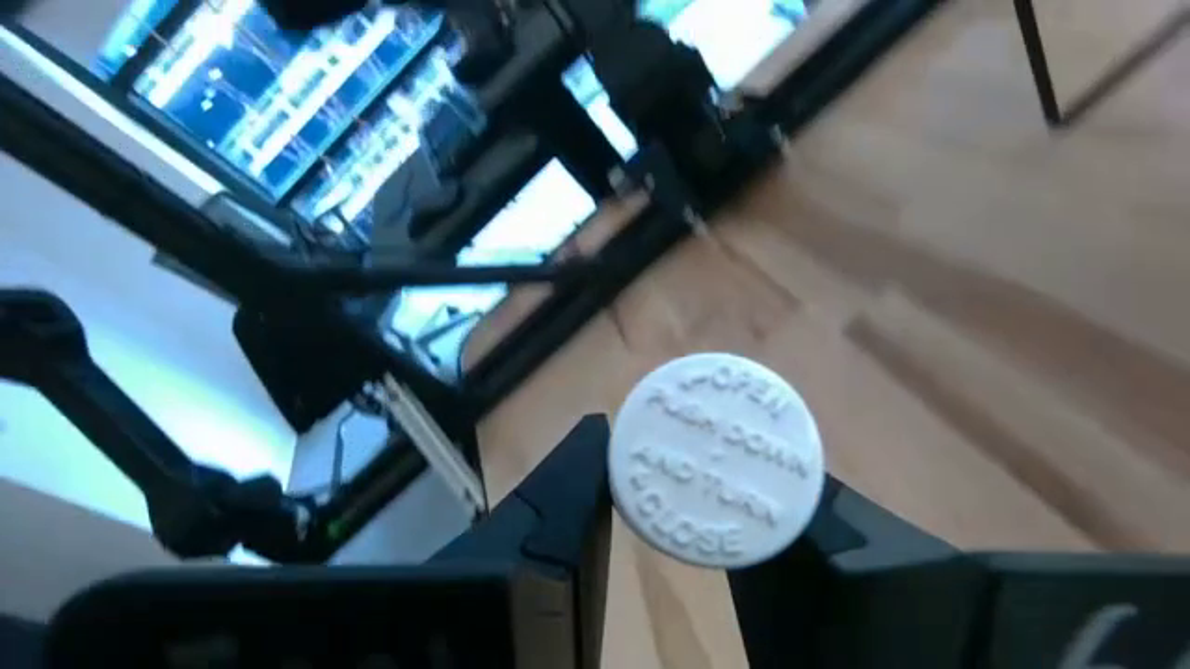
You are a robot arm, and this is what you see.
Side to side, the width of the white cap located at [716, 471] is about 2.3 cm.
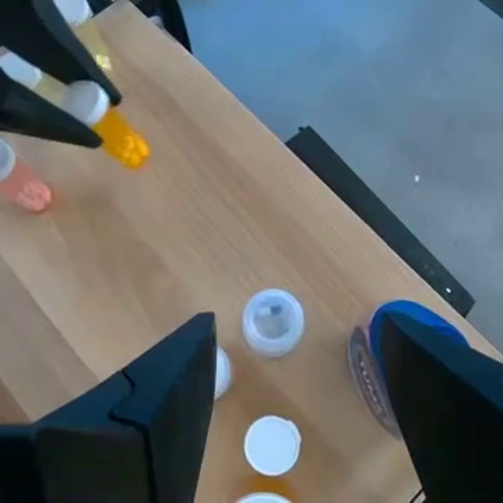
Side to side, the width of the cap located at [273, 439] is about 2.5 cm.
